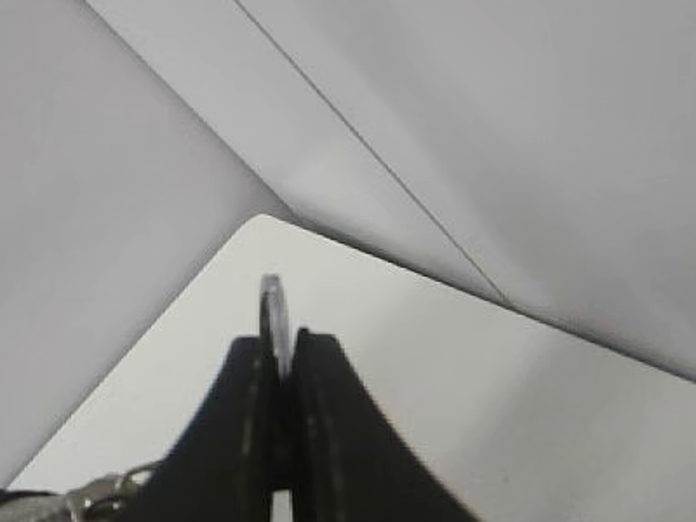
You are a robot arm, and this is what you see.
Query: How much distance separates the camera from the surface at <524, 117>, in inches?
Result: 10.0 inches
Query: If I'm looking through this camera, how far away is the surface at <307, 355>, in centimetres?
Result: 10.9 centimetres
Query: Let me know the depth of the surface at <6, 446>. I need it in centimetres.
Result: 78.0 centimetres
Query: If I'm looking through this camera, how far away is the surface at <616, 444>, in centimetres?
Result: 32.6 centimetres
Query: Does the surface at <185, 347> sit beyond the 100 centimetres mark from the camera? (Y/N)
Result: N
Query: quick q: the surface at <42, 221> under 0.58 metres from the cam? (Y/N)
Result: N
